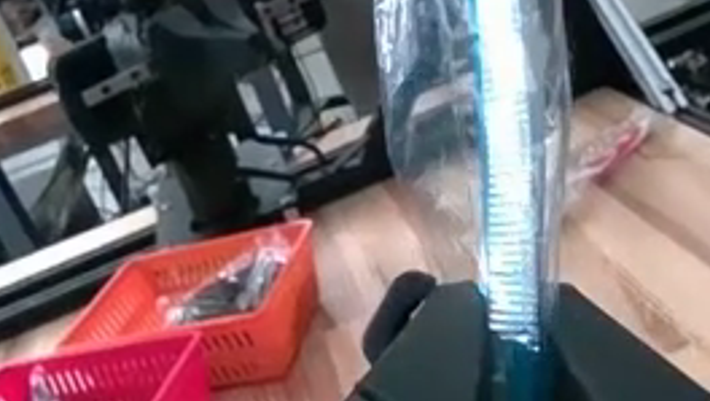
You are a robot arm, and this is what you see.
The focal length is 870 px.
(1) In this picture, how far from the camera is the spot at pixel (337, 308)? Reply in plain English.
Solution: From where the picture was taken, the spot at pixel (337, 308) is about 629 mm away.
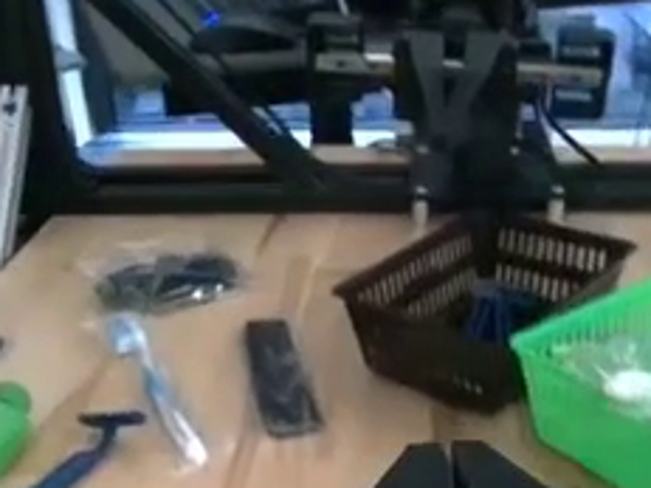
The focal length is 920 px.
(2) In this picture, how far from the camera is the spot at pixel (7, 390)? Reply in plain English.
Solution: From where the picture was taken, the spot at pixel (7, 390) is about 475 mm away.
